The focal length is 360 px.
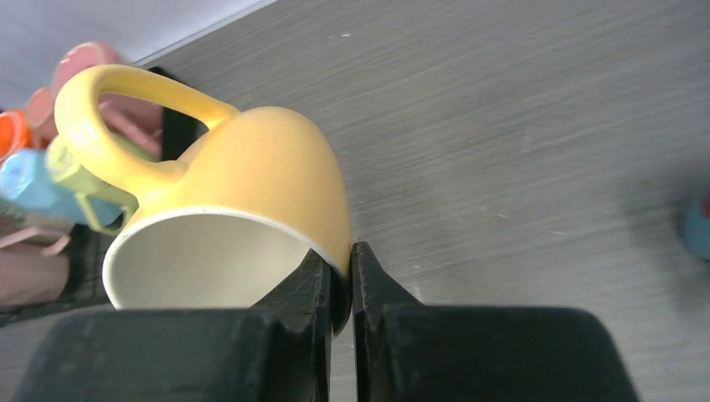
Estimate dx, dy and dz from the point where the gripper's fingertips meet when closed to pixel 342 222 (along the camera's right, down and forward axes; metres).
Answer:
(0.000, -0.012, -0.019)

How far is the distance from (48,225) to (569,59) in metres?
0.65

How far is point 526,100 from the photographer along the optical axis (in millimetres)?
365

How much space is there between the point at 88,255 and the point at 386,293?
0.56 meters

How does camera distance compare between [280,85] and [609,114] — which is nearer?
[609,114]

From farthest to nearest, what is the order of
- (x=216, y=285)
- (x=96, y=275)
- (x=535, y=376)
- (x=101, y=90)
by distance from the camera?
1. (x=96, y=275)
2. (x=216, y=285)
3. (x=101, y=90)
4. (x=535, y=376)

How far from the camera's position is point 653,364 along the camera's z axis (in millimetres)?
282

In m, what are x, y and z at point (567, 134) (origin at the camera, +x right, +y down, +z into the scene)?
(0.208, -0.068, 0.345)

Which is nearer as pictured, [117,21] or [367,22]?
[367,22]

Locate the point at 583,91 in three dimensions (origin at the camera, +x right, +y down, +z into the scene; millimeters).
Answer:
(227, -111, 348)

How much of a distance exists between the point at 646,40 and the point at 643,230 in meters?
0.18

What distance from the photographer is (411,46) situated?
42.5 cm

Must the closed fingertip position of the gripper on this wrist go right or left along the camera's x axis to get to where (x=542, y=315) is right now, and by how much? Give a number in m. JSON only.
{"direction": "right", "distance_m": 0.021}

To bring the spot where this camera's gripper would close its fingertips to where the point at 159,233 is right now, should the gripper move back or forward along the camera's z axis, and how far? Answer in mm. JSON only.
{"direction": "back", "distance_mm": 20}

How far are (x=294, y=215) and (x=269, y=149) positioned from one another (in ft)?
0.10

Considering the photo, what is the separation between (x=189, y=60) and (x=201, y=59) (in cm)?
2.3

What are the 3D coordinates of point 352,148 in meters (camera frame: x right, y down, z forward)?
(0.002, -0.065, 0.419)

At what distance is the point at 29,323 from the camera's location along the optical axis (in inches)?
20.65

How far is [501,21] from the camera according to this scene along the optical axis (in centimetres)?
39.5

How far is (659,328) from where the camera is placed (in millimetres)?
286

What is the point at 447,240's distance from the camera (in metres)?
0.36

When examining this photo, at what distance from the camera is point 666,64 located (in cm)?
33.0

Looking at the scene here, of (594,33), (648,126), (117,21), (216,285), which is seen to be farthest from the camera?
(117,21)

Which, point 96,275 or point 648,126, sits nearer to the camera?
point 648,126

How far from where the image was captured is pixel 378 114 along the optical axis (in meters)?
0.42

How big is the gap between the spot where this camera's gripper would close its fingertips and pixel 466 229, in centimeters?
23.6

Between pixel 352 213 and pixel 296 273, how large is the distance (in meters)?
0.30
